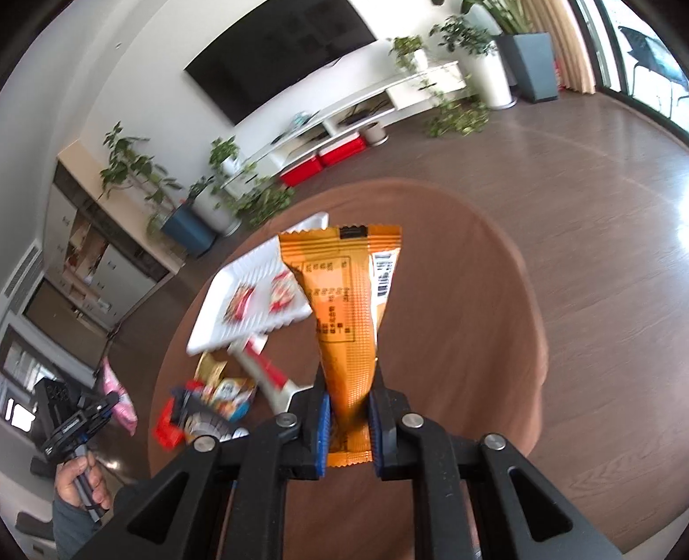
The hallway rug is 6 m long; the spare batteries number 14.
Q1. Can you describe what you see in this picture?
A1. My gripper is holding up a packet over a round brown table with a tray and more packets on it, in a room with a wall-mounted TV and potted plants.

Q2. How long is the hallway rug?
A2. The hallway rug is 6 m long.

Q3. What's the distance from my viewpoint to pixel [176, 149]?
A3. 1.99 metres.

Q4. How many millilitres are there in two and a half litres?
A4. 2,500 millilitres

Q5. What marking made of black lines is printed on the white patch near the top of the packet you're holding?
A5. A barcode

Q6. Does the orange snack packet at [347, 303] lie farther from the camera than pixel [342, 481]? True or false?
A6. False.

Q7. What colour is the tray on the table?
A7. The tray on the table is white.

